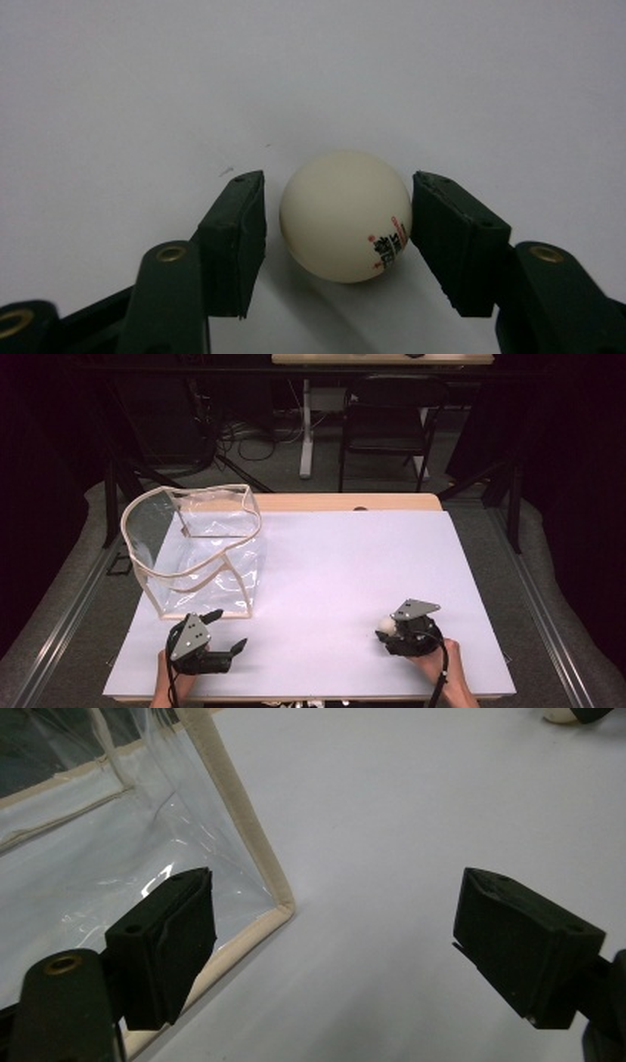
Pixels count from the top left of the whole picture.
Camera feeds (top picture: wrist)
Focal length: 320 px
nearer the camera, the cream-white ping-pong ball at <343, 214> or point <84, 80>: cream-white ping-pong ball at <343, 214>
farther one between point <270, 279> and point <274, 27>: point <274, 27>
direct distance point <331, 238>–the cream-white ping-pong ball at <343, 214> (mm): 6
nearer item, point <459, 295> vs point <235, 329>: point <459, 295>
